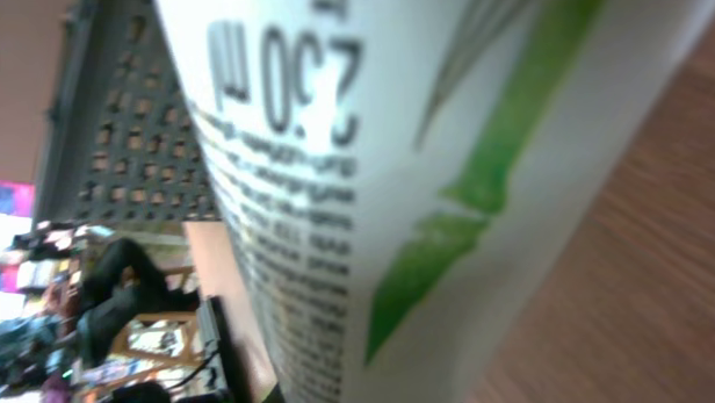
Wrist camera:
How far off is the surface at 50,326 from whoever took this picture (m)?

1.545 m

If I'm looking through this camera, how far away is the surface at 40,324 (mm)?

1533 mm

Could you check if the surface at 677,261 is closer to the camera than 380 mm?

yes

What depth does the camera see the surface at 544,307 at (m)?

0.270 m

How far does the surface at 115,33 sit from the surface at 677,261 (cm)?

44.8 cm

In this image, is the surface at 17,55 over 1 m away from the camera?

no

